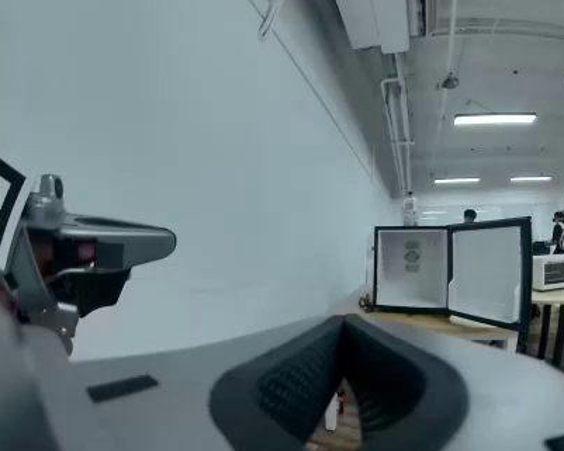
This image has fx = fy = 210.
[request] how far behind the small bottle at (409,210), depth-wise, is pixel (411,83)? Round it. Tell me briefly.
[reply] Around 139 cm deeper.
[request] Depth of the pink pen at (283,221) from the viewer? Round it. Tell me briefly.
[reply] I can't spot any pink pen.
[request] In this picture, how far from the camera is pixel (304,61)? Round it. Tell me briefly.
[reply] About 109 cm.
